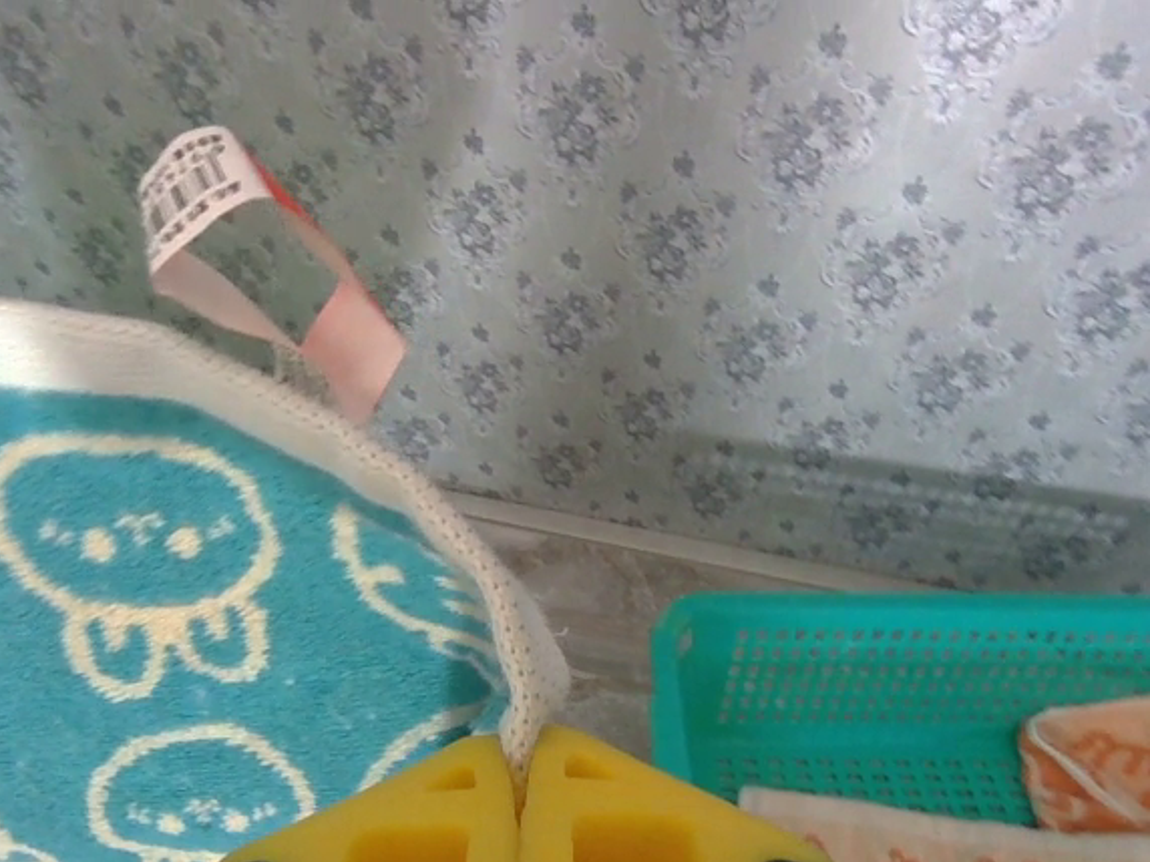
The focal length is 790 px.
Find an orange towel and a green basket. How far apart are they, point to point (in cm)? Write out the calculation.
Orange towel: at (1084, 754), depth: about 44.3 cm
Green basket: at (893, 700), depth: about 45.7 cm
Gap across the image: about 10.7 cm
Depth gap = 45.7 - 44.3 = 1.4 cm
Straight-line distance = sqrt(gap across the image^2 + depth gap^2) = sqrt(10.7^2 + 1.4^2) = 10.8 cm
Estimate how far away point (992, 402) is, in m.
0.463
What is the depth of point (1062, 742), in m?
0.448
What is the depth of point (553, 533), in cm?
59.7
